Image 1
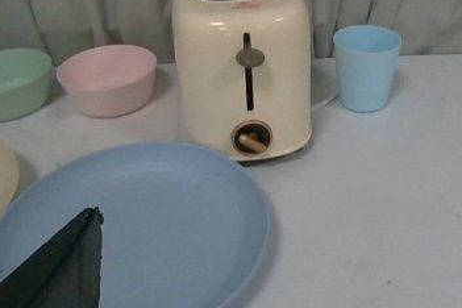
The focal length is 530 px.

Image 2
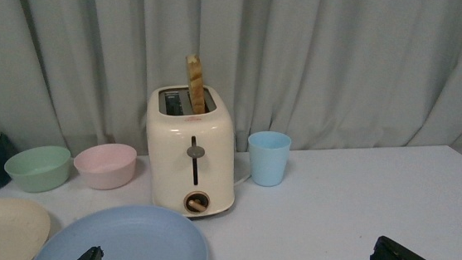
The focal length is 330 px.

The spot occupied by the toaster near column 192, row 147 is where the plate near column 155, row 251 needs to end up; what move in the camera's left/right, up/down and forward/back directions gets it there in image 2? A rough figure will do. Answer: right 2 in; up 6 in; back 1 in
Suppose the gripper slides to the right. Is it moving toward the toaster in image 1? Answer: no
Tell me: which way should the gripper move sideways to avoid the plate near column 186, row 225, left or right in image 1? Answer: right
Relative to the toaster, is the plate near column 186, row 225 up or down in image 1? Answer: down
